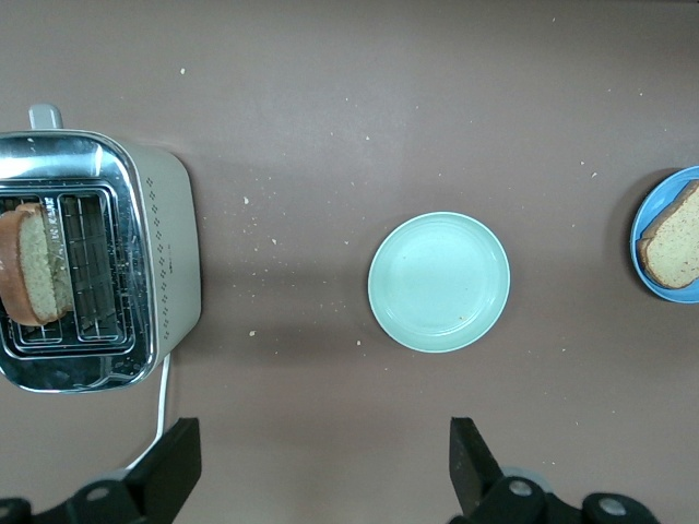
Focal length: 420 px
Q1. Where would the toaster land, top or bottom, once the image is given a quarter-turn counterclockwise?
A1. bottom

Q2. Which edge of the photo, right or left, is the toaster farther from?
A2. right

